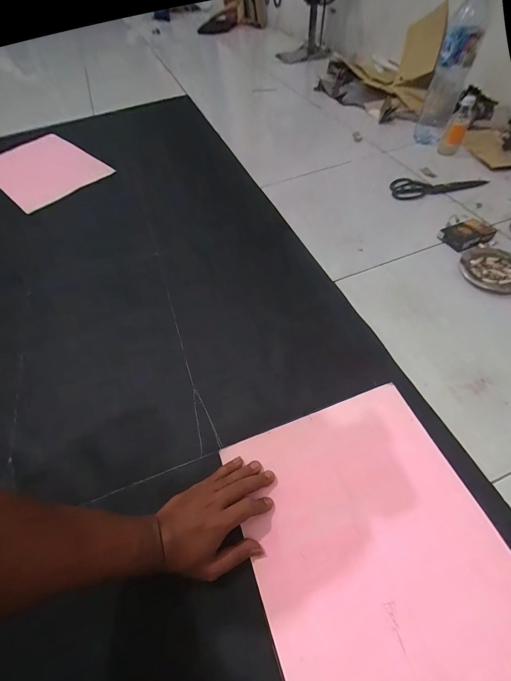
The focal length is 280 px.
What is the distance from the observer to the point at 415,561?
33.3 cm

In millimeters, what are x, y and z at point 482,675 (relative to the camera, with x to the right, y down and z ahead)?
(223, 330, 280)

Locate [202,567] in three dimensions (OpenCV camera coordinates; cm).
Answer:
(-5.9, 25.2, 31.5)

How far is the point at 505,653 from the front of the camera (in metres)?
0.288

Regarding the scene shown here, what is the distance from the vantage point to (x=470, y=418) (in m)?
0.420

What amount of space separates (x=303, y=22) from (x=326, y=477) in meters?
1.748

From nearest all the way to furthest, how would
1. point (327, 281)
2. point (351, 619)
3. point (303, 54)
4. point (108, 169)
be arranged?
1. point (351, 619)
2. point (327, 281)
3. point (108, 169)
4. point (303, 54)

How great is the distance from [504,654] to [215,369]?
22.15 inches

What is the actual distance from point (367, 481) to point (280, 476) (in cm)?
11.9

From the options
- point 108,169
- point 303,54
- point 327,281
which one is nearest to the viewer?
point 327,281

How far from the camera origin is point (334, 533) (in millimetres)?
359

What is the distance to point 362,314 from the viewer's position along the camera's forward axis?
0.546m

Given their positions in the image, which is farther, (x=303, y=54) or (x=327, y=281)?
(x=303, y=54)

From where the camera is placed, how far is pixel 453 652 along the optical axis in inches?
11.42

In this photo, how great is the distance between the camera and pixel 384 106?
0.977 metres

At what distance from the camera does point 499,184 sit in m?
0.707

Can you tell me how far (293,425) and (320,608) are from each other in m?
0.205

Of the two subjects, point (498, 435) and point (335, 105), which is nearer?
point (498, 435)

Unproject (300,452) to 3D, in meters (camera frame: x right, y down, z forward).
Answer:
(0.066, 0.164, 0.414)

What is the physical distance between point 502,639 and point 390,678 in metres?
0.125

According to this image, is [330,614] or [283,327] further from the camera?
[283,327]

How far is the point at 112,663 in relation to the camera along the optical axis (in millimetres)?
321

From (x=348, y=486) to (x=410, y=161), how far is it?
89.9 cm
